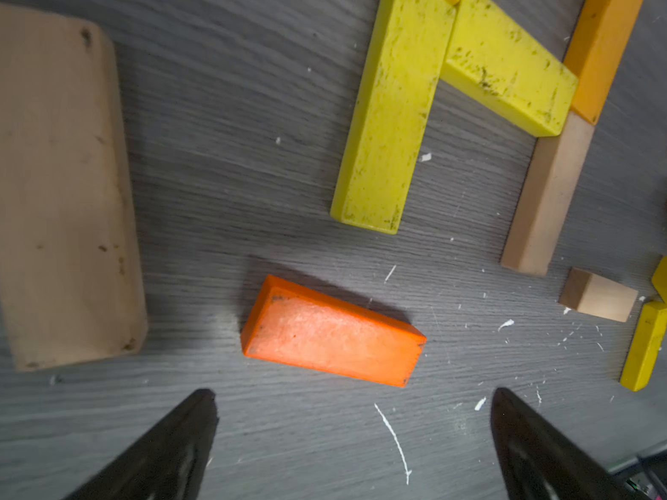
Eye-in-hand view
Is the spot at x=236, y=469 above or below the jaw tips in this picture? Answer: below
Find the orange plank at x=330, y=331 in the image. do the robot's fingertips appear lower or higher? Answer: lower
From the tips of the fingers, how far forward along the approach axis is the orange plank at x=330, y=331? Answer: 0.031 m
